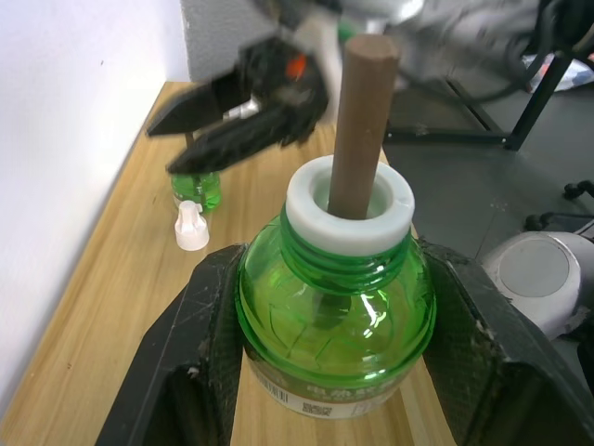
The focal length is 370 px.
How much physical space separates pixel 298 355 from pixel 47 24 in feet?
1.008

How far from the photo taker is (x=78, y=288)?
0.875 feet

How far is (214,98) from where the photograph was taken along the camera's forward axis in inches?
8.85

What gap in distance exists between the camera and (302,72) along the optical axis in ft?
0.640

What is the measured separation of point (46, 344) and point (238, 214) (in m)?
0.170

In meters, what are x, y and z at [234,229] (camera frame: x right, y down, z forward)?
(-0.054, 0.009, 0.319)

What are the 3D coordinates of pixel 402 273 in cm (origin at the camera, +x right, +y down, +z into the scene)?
(2.1, 1.1, 7.2)

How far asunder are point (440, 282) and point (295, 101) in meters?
0.143

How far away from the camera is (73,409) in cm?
21.4

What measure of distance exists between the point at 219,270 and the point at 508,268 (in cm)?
31.9

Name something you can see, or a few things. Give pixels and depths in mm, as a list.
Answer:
- liquid bottle [337, 315]: 69 mm
- white cap [192, 228]: 289 mm

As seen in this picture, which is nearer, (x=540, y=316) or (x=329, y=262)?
(x=329, y=262)

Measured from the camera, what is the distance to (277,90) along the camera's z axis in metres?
0.197

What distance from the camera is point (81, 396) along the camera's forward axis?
0.719 ft

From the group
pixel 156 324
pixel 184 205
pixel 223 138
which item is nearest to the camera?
pixel 156 324

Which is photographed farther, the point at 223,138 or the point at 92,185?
the point at 92,185

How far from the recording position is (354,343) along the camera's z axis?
0.069 m

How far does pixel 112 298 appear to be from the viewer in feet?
0.862
